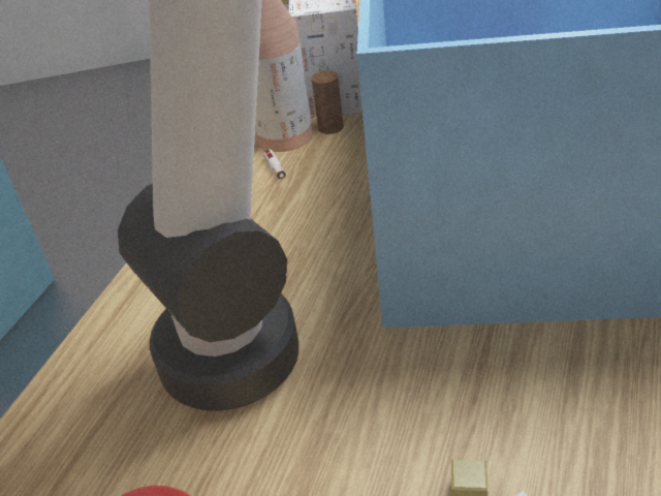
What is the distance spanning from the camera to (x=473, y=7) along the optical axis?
811 millimetres

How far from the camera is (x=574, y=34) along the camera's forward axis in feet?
1.375

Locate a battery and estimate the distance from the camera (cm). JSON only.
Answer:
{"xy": [275, 164], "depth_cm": 74.2}

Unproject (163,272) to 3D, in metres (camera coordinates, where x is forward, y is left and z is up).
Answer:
(0.459, 0.101, -0.015)

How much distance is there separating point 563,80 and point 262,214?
0.334 metres

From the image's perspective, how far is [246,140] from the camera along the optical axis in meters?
0.444

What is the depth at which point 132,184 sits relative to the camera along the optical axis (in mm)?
2484

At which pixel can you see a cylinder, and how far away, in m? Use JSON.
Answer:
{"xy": [327, 101], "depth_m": 0.772}

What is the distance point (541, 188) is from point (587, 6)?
16.23 inches

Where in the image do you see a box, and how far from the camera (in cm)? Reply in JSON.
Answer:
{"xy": [329, 47], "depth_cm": 77.5}

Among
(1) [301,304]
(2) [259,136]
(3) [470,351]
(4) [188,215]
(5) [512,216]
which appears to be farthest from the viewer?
(2) [259,136]

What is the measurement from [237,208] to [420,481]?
20.1 centimetres

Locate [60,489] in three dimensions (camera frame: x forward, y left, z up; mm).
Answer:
(488, 173, -155)

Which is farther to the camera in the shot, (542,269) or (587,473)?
(542,269)

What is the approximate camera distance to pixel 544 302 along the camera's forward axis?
0.543 meters

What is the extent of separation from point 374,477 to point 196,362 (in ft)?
0.464

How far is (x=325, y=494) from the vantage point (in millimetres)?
464

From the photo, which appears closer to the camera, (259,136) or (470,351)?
(470,351)

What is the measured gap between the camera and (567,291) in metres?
0.536

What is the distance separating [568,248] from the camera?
51.1cm

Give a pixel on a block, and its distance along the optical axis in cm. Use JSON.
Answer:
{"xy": [469, 477], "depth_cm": 43.9}
